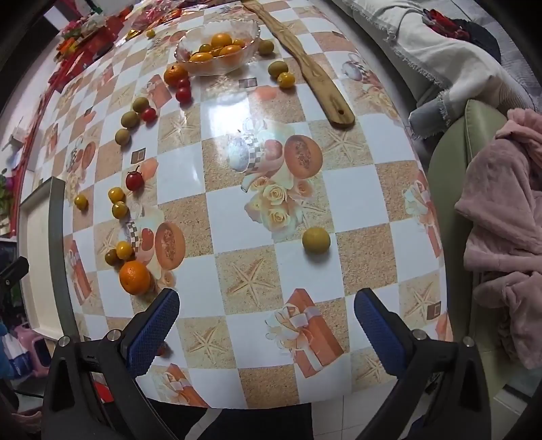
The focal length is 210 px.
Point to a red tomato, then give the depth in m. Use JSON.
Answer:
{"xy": [134, 180], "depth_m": 0.210}

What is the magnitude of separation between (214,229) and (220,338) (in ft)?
0.39

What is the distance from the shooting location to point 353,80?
20.8 centimetres

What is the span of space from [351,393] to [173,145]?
1.230ft

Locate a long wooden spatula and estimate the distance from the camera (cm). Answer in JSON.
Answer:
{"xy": [306, 66], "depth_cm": 21.4}

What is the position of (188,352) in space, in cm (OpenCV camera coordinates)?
(-9.0, 14.1, 20.1)

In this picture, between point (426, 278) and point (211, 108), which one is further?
point (211, 108)

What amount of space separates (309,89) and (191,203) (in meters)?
0.21

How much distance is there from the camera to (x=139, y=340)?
0.06m

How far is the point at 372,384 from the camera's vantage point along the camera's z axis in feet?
0.58

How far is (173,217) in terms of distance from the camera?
217mm

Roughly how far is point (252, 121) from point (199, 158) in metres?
0.07

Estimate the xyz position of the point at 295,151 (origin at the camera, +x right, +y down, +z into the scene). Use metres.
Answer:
(0.032, -0.086, 0.213)

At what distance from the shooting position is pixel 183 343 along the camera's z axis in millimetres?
203

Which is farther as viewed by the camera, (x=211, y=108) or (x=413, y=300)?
(x=211, y=108)

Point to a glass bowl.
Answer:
[249, 42]

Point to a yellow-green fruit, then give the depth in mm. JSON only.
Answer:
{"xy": [315, 239], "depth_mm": 183}

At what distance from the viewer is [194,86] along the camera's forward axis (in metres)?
0.23

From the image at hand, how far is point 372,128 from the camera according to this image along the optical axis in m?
0.20

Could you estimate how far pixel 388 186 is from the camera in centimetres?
19.7
